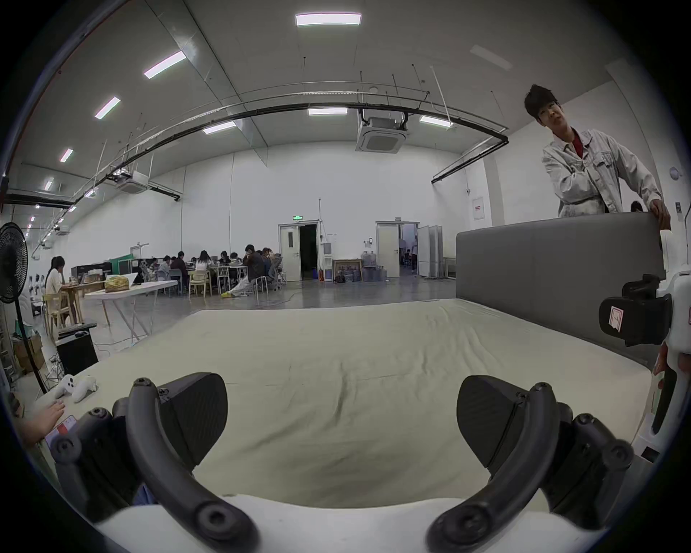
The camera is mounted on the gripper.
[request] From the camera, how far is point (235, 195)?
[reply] Estimated at 670.9 centimeters.
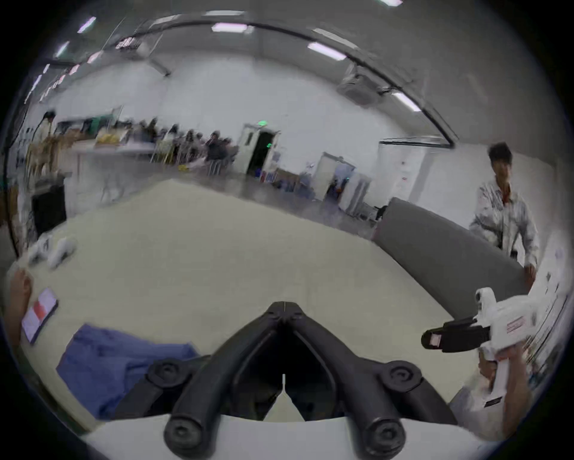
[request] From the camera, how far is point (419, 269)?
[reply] Estimated at 95.6 centimeters.
